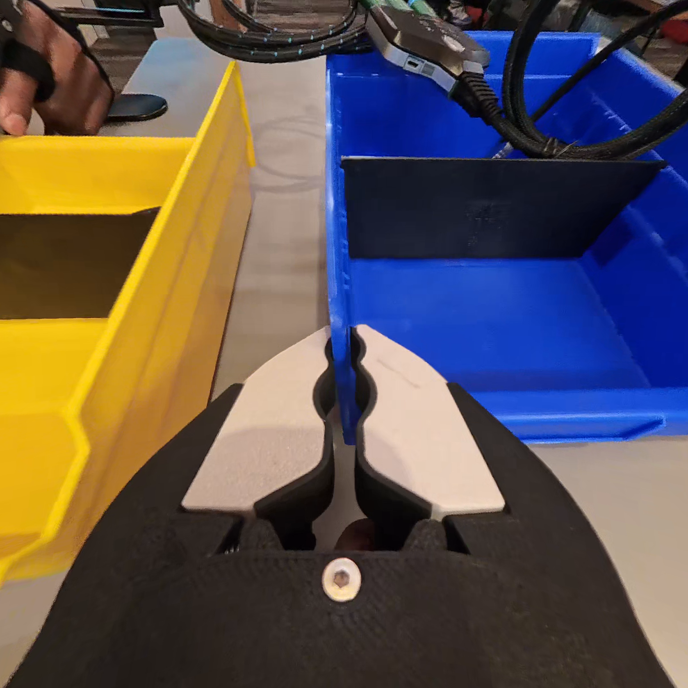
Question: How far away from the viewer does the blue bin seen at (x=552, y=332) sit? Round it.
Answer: The camera is 22 cm from the blue bin seen at (x=552, y=332).

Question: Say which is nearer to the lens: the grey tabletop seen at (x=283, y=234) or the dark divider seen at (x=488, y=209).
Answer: The nearer one is the dark divider.

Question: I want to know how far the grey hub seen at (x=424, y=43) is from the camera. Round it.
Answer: The camera is 20 cm from the grey hub seen at (x=424, y=43).

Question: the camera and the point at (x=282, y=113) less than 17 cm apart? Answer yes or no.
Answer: no

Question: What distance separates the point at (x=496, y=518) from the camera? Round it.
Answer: It's about 6 cm away.

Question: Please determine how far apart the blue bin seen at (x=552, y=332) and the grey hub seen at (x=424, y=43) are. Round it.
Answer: Close to 20 cm.

